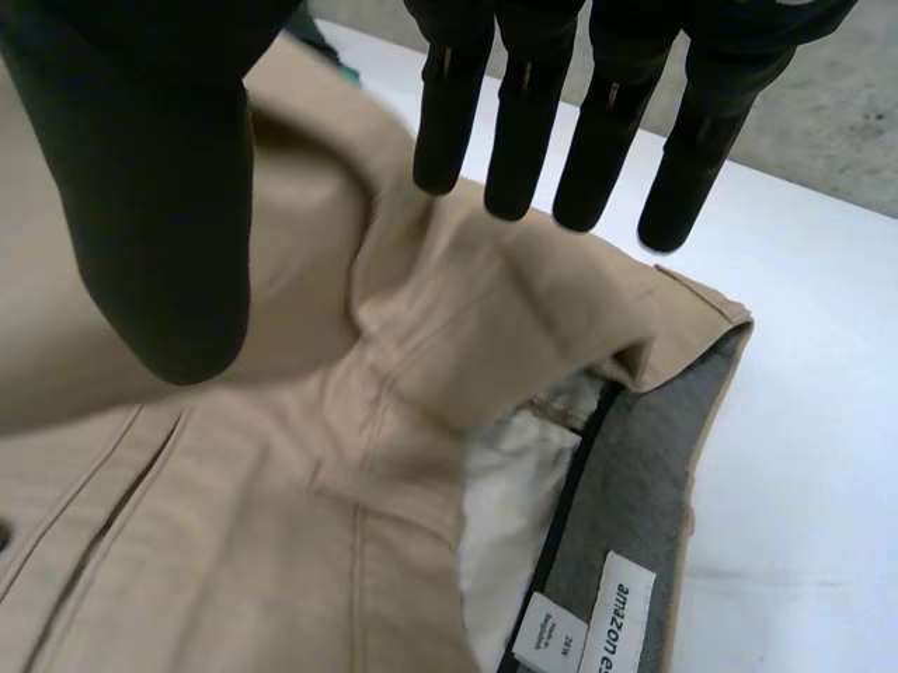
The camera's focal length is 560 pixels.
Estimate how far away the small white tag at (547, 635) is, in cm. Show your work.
True size ≈ 2.0 cm
Edges: (521, 626), (583, 649)
Apparent size = √((583 - 521)² + (649 - 626)²) = 66 px
Depth = focal length × true size / apparent size = 560 × 2.0 / 66 = 17.0 cm
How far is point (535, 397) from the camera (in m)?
0.246
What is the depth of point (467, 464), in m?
0.220
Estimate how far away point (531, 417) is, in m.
0.238
